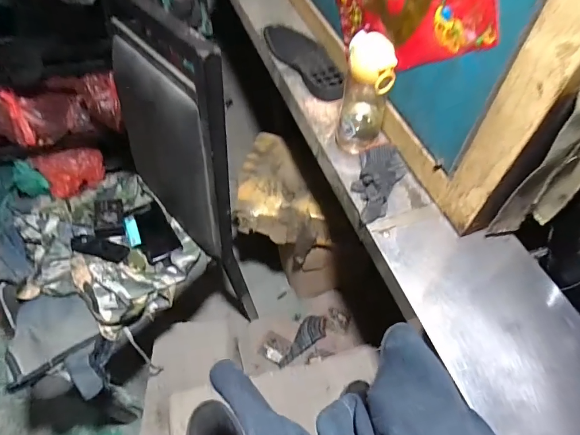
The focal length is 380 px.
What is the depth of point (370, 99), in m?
0.59
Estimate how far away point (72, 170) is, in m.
1.24
